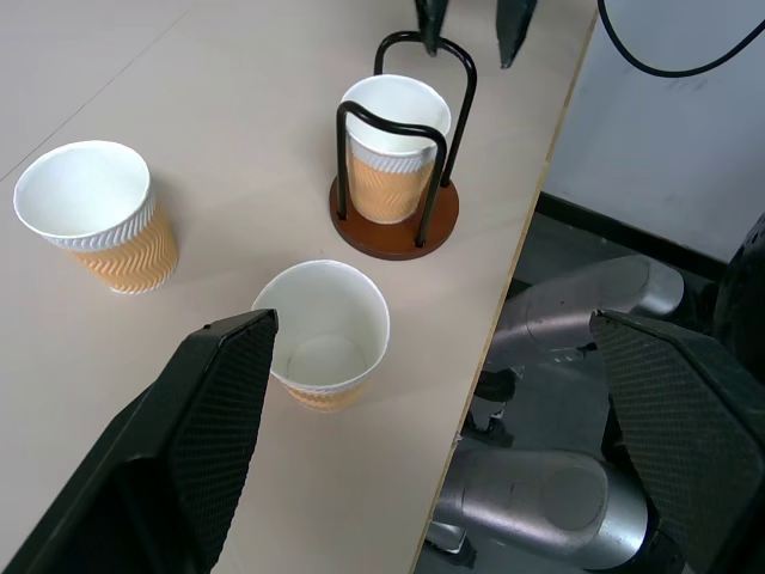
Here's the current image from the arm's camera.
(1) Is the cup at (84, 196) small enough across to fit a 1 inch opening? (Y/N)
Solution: N
